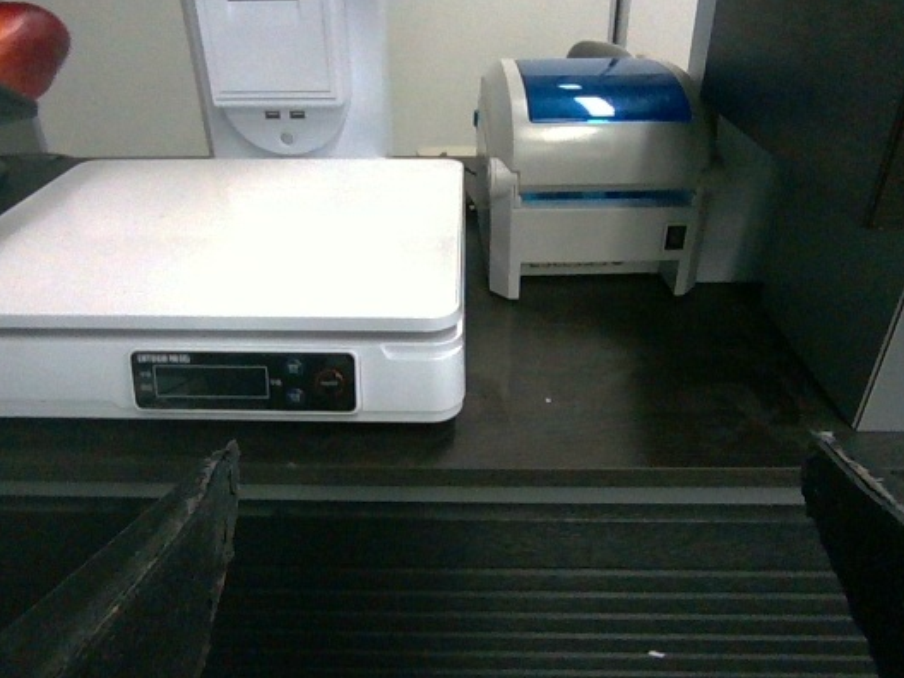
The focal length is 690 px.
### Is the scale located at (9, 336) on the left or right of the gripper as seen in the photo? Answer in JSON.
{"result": "left"}

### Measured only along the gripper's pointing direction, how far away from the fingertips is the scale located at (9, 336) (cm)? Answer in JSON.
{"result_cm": 26}

